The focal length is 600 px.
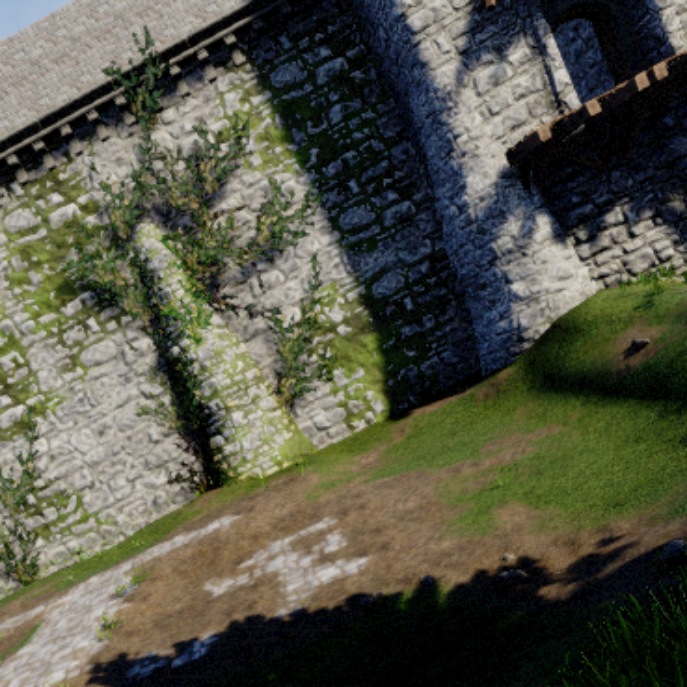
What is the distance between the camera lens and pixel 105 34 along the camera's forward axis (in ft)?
65.4

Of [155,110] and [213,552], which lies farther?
[155,110]

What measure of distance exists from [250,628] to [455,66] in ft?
52.7

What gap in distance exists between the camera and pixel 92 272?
64.9 feet

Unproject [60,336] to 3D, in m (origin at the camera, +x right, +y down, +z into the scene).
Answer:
(-9.77, -0.18, 19.97)

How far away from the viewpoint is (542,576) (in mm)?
7832

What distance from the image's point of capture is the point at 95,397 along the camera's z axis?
65.8ft

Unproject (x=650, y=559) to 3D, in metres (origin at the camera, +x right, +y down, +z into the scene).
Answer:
(3.34, 2.41, 6.56)

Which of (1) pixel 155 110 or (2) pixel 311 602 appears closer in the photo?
(2) pixel 311 602

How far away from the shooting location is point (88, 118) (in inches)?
785

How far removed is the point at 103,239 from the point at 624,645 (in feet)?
63.3

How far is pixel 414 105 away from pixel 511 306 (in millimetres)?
6675

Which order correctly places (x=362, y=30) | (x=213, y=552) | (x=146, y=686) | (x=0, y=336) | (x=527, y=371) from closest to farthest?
(x=146, y=686)
(x=213, y=552)
(x=527, y=371)
(x=0, y=336)
(x=362, y=30)

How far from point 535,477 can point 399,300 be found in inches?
419

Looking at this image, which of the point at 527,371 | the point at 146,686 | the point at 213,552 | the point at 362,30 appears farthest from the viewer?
the point at 362,30

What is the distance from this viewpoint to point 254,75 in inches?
824

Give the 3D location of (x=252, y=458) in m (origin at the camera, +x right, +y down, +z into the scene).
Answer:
(-3.08, 3.92, 19.29)

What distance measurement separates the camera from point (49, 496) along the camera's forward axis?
19.8 meters

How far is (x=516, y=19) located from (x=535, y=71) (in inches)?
57.8

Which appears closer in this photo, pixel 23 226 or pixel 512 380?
pixel 512 380

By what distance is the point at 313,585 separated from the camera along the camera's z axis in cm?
1032

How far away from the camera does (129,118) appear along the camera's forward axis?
799 inches

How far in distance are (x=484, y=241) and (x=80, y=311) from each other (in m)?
13.2
